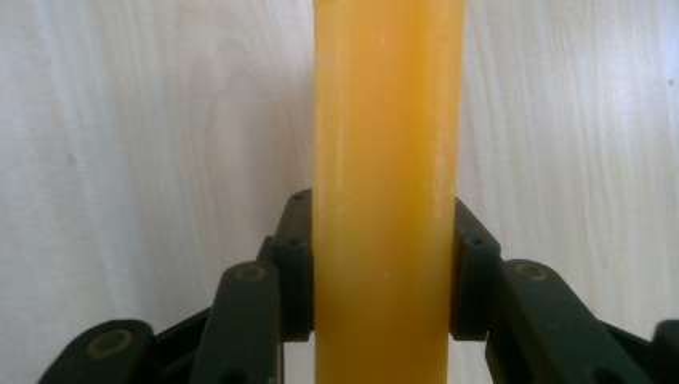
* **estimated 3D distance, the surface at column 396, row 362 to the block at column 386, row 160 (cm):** 4.4
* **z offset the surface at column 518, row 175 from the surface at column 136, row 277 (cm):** 3.0
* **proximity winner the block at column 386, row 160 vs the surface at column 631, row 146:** block at column 386, row 160
